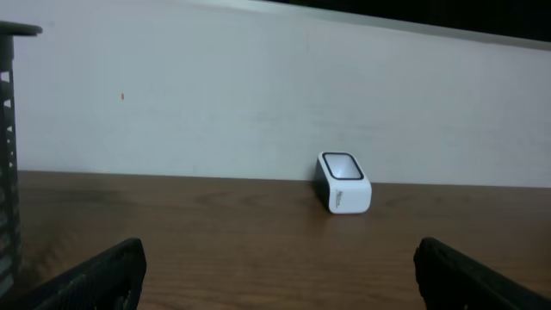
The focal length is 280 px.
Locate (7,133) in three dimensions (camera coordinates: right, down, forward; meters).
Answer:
(-0.227, -0.018, 0.233)

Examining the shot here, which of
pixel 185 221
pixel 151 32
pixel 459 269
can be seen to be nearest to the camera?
pixel 459 269

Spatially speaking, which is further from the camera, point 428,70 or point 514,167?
point 514,167

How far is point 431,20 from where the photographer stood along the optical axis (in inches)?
23.94

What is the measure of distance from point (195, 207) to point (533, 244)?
2.069ft

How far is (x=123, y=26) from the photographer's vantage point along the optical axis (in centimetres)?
51.1

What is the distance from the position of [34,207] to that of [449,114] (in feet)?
2.753

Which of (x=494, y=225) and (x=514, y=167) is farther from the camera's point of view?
(x=514, y=167)

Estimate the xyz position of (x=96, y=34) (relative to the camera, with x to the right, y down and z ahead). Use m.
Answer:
(-0.333, -0.222, 0.512)

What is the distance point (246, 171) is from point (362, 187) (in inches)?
10.12

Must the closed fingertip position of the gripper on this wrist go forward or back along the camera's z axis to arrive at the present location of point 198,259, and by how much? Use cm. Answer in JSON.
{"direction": "forward", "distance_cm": 28.0}

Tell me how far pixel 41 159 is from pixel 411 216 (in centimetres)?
76.7

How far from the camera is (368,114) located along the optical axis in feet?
2.068

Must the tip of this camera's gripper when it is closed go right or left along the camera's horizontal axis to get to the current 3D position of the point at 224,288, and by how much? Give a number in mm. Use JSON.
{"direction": "left", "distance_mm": 63}

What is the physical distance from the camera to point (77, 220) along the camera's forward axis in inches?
16.40

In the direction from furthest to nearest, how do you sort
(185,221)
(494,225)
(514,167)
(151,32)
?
1. (514,167)
2. (494,225)
3. (151,32)
4. (185,221)

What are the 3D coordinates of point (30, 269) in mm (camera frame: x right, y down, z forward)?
(-289, 135, 325)

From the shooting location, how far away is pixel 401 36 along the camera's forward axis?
0.578 m

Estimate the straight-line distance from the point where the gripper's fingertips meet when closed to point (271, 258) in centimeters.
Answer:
32.2

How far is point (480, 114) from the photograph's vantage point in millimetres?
672

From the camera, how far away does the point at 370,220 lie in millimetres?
527

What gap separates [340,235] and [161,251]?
28.0 centimetres

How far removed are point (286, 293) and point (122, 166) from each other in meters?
0.452

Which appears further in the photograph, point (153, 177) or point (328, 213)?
point (153, 177)

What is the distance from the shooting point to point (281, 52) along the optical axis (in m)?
0.556

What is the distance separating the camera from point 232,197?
540mm

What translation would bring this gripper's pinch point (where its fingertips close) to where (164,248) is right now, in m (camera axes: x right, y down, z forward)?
(-0.156, 0.096, 0.291)
